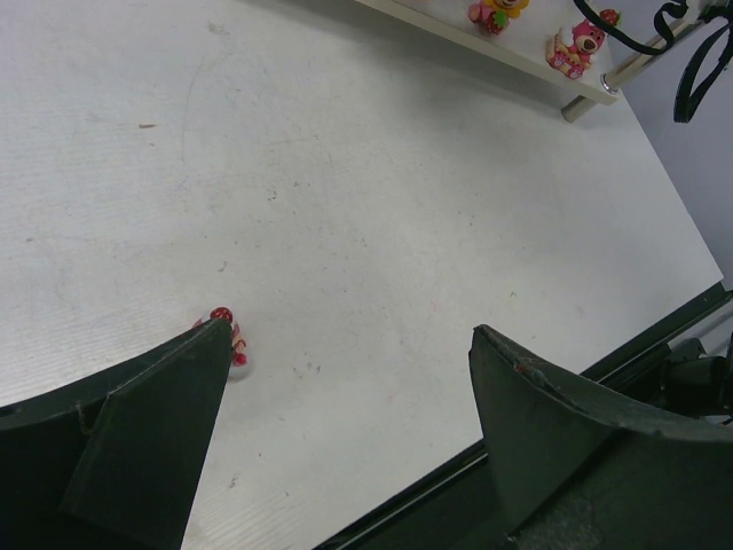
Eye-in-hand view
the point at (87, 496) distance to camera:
2.9 in
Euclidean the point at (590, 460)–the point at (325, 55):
18.8 in
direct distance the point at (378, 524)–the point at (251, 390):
5.5 in
